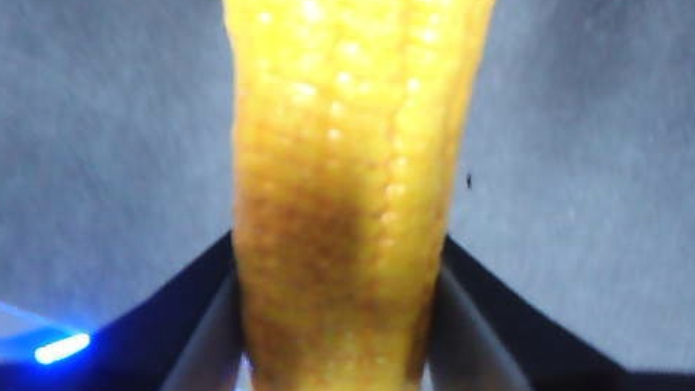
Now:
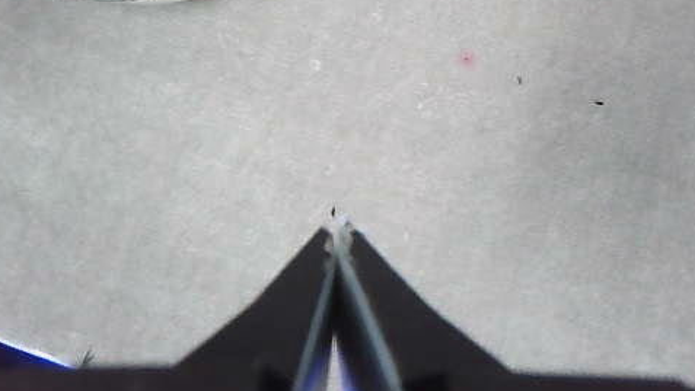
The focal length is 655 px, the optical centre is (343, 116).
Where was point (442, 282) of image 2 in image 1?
[625, 270]
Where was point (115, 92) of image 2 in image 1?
[180, 33]
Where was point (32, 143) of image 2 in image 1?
[91, 104]
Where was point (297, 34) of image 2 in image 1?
out of view
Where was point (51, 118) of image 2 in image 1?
[109, 71]
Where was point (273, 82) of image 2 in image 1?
hidden
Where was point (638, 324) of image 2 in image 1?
out of view
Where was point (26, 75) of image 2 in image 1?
[74, 17]
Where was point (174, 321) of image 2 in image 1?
hidden
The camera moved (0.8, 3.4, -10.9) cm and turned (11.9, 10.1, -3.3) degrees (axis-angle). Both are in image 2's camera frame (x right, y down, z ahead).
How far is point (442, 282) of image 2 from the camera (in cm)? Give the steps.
Same point in image 1: (625, 270)
Lens distortion: small
Corrected for the turn = (625, 270) rotated by (-11.9, -10.1, 3.3) degrees = (499, 423)
Shift in y = 423 - 282 = 141 px
Pixels from centre = 423 - 116 = 307 px
Depth = (focal length * move down - pixels from centre * move ahead) / shift = (655 * 3.4 - 307 * (-10.9)) / 141 = (2227 - (-3346.3)) / 141 = 5573.3 / 141 = 39.5 cm
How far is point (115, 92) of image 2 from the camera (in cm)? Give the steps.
Same point in image 1: (180, 33)
Lens distortion: small
Corrected for the turn = (180, 33) rotated by (-11.9, -10.1, 3.3) degrees = (53, 156)
Shift in y = 156 - 92 = 64 px
Pixels from centre = 156 - 116 = 40 px
Depth = (focal length * move down - pixels from centre * move ahead) / shift = (655 * 3.4 - 40 * (-10.9)) / 64 = (2227 - (-436)) / 64 = 2663 / 64 = 41.6 cm
